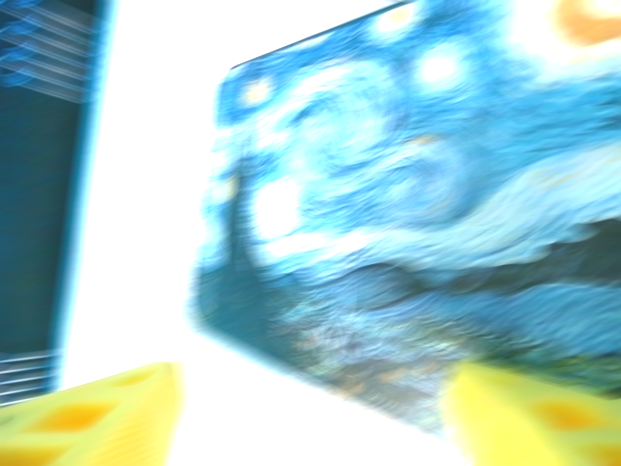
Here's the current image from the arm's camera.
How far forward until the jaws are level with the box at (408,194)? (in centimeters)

3.7

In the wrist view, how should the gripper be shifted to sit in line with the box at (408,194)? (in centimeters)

2.6 to the right; 3.4 up

